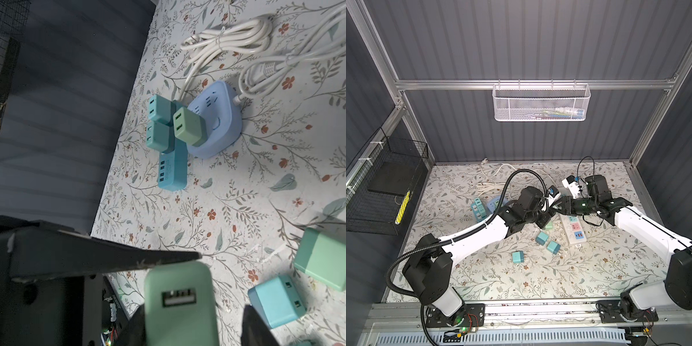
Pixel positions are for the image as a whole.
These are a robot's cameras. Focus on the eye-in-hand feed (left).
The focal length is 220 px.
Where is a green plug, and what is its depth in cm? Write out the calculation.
Location: (183, 326)
Endpoints: (145, 328), (216, 325)
Apparent size = sqrt((216 - 145)**2 + (328 - 325)**2) = 71 px
Physical size ~ 2.5 cm
Distance = focal length * physical size / apparent size = 220 * 2.5 / 71 = 7.7 cm
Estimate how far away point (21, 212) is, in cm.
61.4
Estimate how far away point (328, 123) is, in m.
0.243
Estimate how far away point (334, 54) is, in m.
0.245
